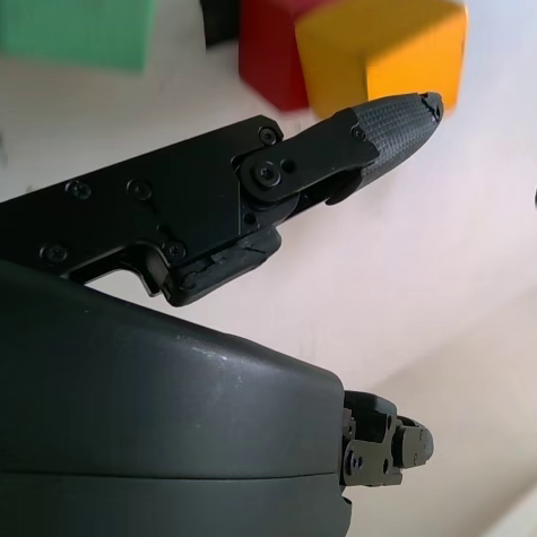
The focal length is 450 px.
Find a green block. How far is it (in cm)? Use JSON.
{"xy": [77, 28], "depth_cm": 13.8}
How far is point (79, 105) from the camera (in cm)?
19.9
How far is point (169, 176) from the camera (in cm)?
8.4
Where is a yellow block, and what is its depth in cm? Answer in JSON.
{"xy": [369, 45], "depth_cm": 15.8}
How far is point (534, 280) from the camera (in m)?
0.830
